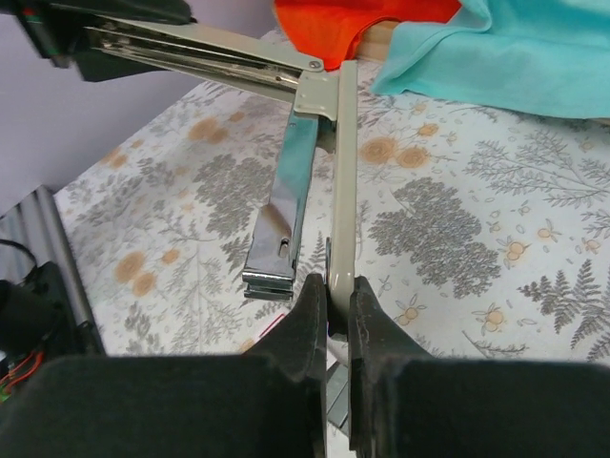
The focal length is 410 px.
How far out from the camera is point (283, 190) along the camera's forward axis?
161 mm

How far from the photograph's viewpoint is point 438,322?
29.5cm

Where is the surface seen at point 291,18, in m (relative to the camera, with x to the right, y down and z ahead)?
(-0.018, -0.290, 0.574)

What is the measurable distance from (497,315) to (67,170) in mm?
676

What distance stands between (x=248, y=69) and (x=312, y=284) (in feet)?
0.48

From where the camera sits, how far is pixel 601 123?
0.33 meters

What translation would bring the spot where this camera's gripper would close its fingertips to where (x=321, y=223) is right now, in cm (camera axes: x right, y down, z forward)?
(0.4, -2.5, 24.9)

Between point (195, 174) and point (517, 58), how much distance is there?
1.245 feet

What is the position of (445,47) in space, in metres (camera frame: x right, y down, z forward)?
(0.142, -0.183, 0.405)

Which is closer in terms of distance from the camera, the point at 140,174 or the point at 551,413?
the point at 551,413

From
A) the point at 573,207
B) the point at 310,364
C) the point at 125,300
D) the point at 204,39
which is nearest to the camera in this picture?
the point at 310,364

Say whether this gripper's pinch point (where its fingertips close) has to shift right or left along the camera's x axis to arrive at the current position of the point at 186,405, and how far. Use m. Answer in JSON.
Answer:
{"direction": "left", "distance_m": 0.022}

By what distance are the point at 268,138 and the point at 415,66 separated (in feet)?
0.63

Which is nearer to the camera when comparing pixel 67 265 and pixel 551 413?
pixel 551 413

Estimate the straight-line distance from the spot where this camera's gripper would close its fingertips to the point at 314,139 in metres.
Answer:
0.06

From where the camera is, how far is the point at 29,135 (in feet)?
2.10

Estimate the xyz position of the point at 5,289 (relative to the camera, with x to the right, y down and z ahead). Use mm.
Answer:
(-283, 58, 416)

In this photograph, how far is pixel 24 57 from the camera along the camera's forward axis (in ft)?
1.93

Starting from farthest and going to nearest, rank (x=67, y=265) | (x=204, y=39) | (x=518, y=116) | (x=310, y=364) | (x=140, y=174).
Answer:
(x=140, y=174), (x=67, y=265), (x=518, y=116), (x=204, y=39), (x=310, y=364)

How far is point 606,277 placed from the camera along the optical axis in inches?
10.39

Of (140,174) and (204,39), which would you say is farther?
(140,174)

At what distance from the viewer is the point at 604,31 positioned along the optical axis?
13.44 inches

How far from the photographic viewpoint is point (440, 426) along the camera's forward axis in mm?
30

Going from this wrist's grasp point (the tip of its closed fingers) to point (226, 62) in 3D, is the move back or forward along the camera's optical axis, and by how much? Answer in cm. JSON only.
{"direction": "forward", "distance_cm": 8.3}

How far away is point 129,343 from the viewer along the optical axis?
41.0 cm

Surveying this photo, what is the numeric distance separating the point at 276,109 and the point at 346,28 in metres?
0.13

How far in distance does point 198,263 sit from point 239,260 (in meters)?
0.05
